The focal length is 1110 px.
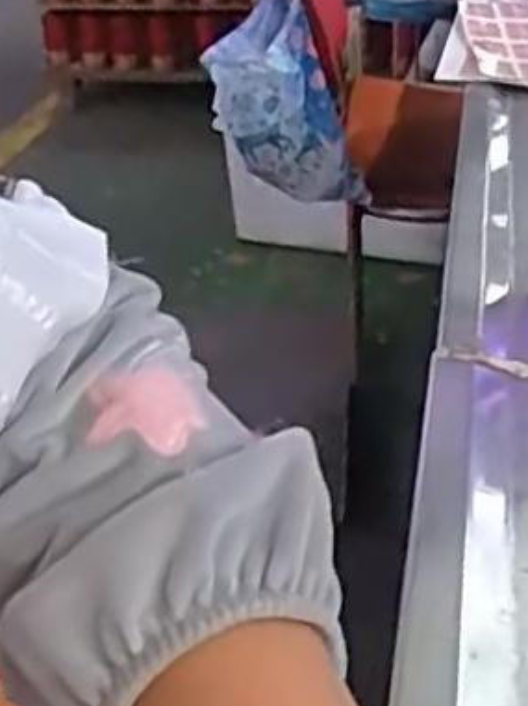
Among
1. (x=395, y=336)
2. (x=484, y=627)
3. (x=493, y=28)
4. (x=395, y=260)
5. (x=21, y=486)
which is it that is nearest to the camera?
(x=21, y=486)

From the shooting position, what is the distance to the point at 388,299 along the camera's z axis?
7.093 feet

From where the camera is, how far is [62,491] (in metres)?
0.31

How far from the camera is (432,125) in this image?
1.63m

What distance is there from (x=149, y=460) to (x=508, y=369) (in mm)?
350

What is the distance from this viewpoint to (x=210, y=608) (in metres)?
0.28

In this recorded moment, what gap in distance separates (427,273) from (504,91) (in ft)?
3.83

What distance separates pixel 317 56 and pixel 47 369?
4.157ft

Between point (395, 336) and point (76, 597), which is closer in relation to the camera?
point (76, 597)

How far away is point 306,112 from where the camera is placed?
1.45 meters

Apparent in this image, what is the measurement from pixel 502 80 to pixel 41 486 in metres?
0.89

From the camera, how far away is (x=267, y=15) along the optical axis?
4.604ft

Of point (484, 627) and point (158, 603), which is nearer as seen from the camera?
point (158, 603)

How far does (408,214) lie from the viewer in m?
1.58

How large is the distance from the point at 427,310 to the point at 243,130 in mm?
800

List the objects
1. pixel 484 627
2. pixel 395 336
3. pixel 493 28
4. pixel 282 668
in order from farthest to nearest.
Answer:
pixel 395 336
pixel 493 28
pixel 484 627
pixel 282 668

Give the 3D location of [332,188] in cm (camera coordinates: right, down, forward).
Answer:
(9.4, -22.6, 150.0)

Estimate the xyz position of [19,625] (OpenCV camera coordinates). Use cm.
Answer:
(-6.0, 6.7, 28.3)

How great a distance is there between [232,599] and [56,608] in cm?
4.3

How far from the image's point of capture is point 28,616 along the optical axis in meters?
0.28

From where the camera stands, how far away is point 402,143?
5.573 ft

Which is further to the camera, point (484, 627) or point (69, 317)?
point (484, 627)

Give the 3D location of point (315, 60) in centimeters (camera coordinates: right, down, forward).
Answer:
(7.1, -40.1, 148.6)
